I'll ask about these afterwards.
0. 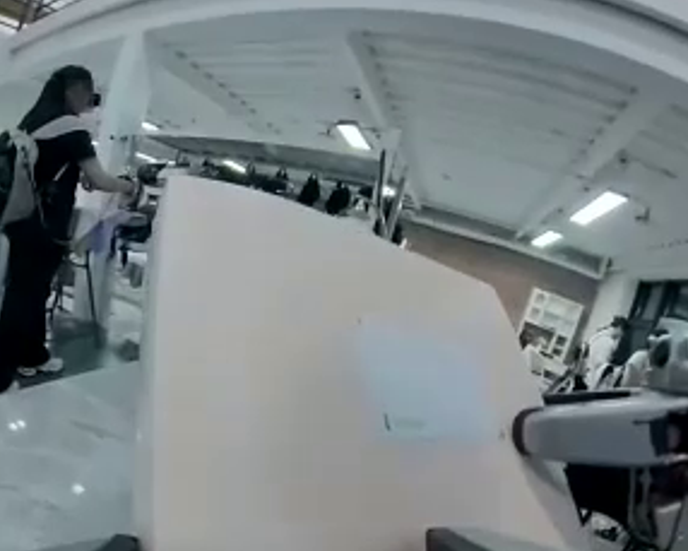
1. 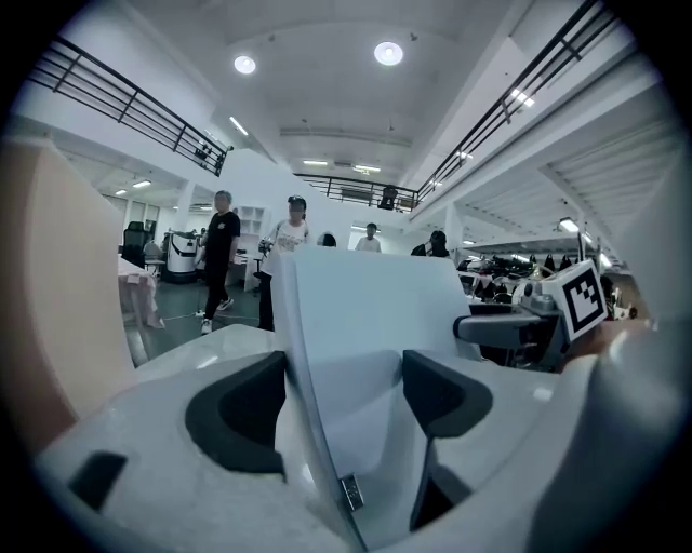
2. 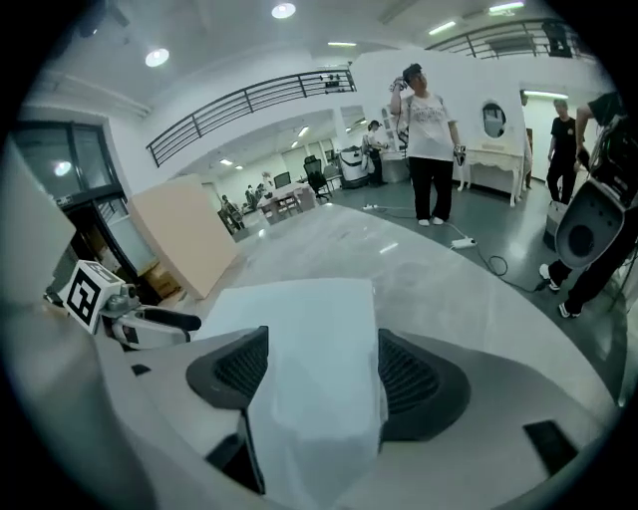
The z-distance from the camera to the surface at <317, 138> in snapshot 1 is 5.59 m.
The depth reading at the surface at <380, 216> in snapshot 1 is 4.95 m.
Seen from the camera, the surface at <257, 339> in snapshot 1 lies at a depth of 0.47 m.
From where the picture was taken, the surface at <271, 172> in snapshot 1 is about 3.41 m away.
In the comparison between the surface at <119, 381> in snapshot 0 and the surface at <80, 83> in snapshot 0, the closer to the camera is the surface at <119, 381> in snapshot 0.
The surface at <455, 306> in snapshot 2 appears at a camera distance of 0.16 m.
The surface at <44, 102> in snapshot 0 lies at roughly 1.30 m from the camera.
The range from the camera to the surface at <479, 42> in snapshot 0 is 1.94 m.
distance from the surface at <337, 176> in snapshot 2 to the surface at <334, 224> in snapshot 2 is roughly 3.94 m
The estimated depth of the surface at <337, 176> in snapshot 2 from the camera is 3.79 m.
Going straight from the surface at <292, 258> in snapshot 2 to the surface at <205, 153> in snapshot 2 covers 4.62 m.
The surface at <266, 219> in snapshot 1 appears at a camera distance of 3.43 m.
